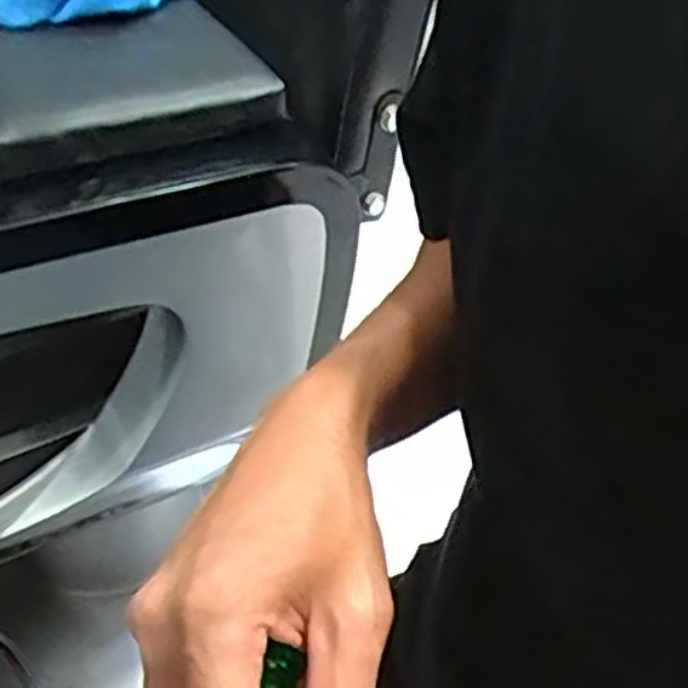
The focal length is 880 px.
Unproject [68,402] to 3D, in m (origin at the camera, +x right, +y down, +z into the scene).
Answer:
(-0.236, 0.051, 0.760)

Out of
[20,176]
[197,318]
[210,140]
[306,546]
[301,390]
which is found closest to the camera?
[306,546]

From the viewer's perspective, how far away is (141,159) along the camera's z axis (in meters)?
0.594

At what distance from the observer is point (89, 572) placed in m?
1.029

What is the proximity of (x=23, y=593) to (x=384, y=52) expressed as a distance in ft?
2.264

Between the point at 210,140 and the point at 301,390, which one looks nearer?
the point at 301,390

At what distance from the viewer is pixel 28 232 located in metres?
0.548

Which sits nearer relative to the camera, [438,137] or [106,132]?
[438,137]

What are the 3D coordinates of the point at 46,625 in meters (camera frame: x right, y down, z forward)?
(-0.344, 0.326, 1.005)

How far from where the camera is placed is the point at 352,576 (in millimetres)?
282

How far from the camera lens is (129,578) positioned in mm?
1069

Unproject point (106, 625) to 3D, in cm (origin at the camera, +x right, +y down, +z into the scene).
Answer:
(-28.5, 33.7, 103.9)

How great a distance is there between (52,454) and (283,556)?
1.804ft

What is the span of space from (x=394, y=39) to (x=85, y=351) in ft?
1.192

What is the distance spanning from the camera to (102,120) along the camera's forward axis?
0.590 metres

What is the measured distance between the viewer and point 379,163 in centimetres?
80.7

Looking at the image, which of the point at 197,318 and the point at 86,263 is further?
the point at 197,318

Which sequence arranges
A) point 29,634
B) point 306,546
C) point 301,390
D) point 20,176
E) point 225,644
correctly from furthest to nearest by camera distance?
point 29,634, point 20,176, point 301,390, point 306,546, point 225,644

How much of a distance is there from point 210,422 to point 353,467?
471 millimetres

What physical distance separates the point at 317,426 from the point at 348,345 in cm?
5.8

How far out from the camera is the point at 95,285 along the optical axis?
0.597m

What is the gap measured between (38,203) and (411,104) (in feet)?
0.882

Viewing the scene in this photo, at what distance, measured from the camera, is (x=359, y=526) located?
0.961ft
